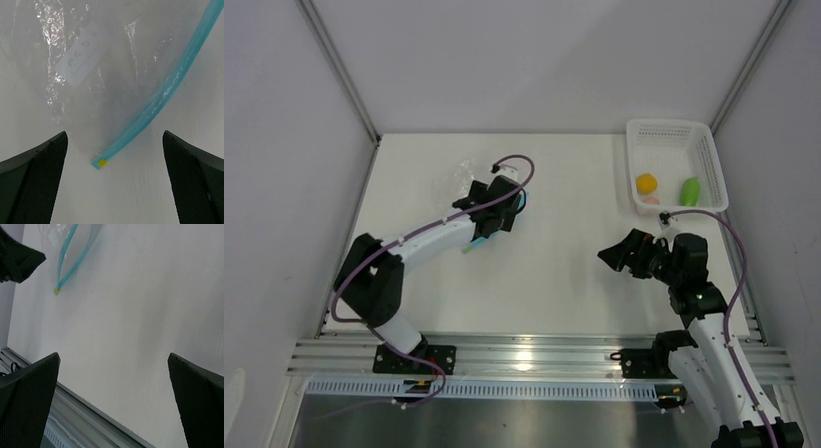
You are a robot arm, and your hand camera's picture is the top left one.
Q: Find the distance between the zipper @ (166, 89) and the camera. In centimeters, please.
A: 23.9 centimetres
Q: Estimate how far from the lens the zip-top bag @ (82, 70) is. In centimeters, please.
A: 27.1 centimetres
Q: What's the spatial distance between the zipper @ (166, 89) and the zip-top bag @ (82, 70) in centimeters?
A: 12.4 centimetres
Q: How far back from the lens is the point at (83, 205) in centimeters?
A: 29.4 centimetres
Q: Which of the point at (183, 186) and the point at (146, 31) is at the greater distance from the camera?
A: the point at (146, 31)
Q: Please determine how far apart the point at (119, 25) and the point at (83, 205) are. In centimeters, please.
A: 27.9 centimetres
